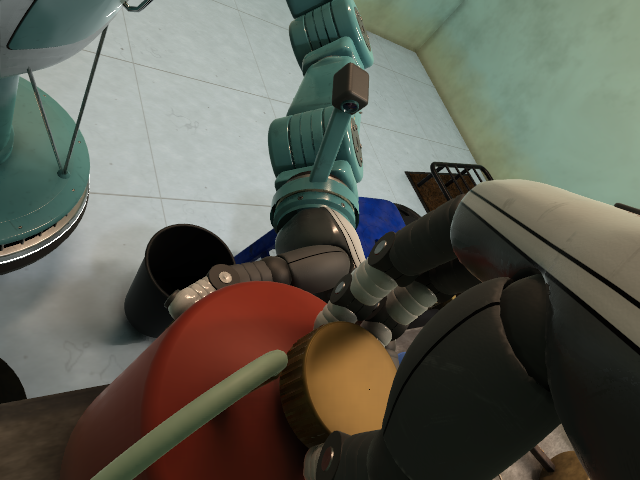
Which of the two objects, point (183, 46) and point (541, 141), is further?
point (541, 141)

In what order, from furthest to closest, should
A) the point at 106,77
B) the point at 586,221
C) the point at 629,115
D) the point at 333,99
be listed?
1. the point at 629,115
2. the point at 106,77
3. the point at 333,99
4. the point at 586,221

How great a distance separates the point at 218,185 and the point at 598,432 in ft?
4.851

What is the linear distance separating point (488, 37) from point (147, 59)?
2179 mm

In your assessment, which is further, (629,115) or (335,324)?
(629,115)

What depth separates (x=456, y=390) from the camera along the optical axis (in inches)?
3.23

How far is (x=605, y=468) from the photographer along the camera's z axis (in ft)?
0.197

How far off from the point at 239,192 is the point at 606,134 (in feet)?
6.445

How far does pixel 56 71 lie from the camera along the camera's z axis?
1329 millimetres

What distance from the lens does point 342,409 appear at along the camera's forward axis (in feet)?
0.497

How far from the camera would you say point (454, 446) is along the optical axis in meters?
0.084

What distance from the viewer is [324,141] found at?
0.292 metres

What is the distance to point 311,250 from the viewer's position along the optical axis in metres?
0.257

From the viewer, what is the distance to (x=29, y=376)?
911mm

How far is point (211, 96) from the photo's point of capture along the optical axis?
5.516 feet

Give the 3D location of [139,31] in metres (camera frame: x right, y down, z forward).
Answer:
(-0.665, -0.768, 1.630)

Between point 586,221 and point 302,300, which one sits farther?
point 302,300

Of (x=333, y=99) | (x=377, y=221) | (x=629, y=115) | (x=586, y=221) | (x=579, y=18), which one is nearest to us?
(x=586, y=221)

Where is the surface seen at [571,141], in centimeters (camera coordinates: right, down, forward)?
(137.7, -53.9, 242.5)

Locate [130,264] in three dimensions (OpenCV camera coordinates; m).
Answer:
(-0.496, 0.064, 1.158)

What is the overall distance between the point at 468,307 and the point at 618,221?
0.030 meters

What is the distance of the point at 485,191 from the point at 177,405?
12.6 centimetres

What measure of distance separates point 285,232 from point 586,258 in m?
0.241
